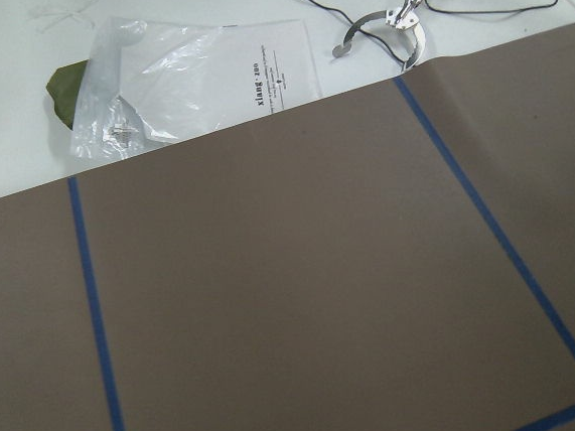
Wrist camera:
Q: For my depth test, please say which of pixel x=21, y=395 and pixel x=373, y=110 is the farther object.
[1] pixel x=21, y=395
[2] pixel x=373, y=110
A: 2
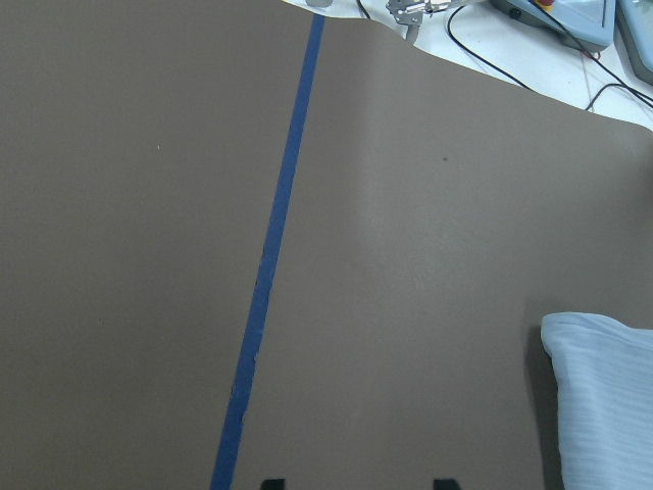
Q: For my depth test, please say which of pixel x=180, y=98 and pixel x=636, y=101 is the farther object.
[1] pixel x=636, y=101
[2] pixel x=180, y=98
A: 1
